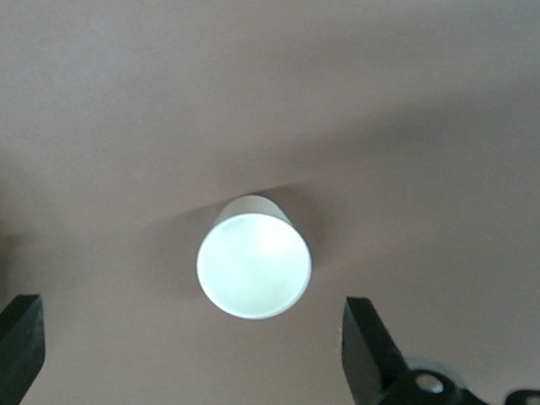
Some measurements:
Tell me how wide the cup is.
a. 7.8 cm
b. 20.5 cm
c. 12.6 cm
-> a
